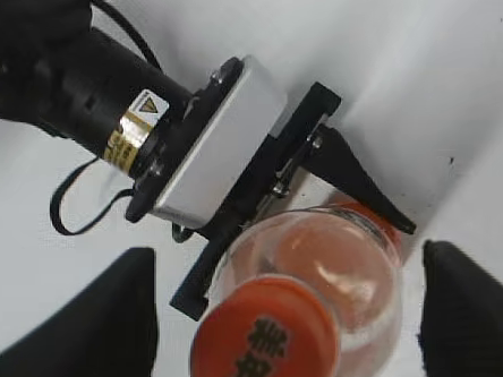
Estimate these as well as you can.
gripper to the cap located at 263,370 move?? left right up down fwd back
5 mm left / 7 mm down / 16 mm back.
